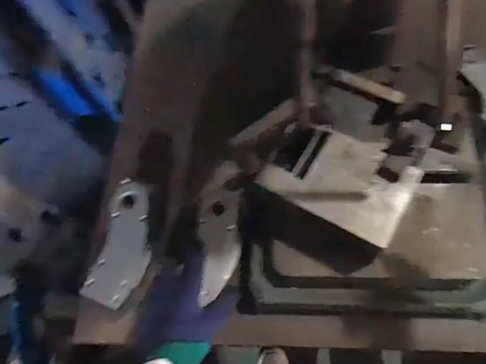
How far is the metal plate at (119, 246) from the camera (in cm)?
58.4
